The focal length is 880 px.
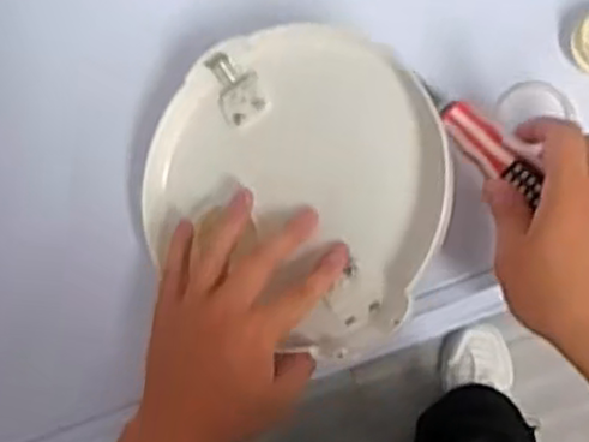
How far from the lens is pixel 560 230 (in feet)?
1.643

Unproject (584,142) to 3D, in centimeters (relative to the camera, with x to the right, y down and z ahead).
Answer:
(16.8, -4.4, 52.6)

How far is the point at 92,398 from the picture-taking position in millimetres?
736

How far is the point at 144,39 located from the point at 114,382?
28.6 centimetres

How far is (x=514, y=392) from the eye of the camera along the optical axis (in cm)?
145.0

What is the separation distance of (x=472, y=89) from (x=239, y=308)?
0.331 m

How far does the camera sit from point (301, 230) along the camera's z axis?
575mm

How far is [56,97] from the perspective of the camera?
689mm

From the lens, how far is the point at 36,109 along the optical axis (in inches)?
26.82

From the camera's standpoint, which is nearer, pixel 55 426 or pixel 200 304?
pixel 200 304

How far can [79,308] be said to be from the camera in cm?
72.2

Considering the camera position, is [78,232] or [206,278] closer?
[206,278]

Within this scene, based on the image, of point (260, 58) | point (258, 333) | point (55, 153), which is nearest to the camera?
point (258, 333)

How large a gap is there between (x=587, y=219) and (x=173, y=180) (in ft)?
0.909

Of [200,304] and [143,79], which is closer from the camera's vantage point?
[200,304]

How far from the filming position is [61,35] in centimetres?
68.5

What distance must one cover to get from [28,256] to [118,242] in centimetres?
7.7

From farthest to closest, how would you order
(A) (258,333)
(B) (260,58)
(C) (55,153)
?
(C) (55,153), (B) (260,58), (A) (258,333)

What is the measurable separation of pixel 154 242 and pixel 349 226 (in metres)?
0.137

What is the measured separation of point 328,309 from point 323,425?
1.046 meters

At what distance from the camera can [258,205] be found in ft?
1.954

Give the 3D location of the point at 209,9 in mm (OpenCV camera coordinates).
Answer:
(-70, -167, 734)

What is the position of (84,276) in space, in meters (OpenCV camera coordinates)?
(-0.175, 0.047, 0.722)
